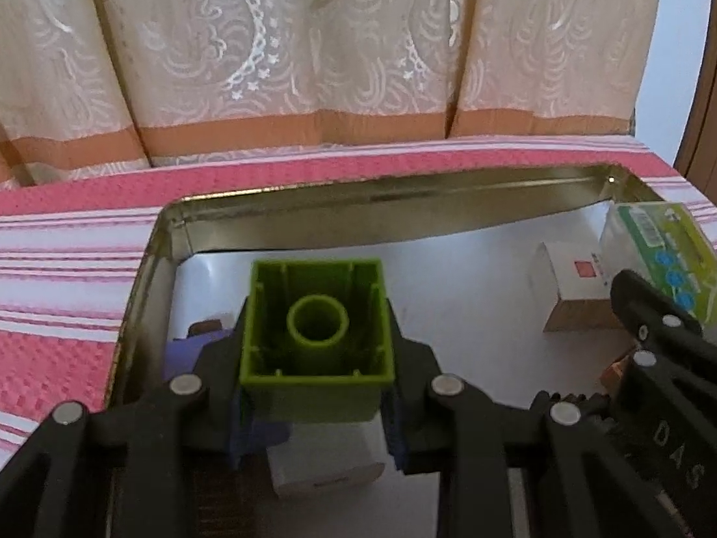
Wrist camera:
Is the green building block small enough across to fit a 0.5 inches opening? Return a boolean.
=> False
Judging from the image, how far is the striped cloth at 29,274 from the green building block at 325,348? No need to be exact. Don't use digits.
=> Nine inches.
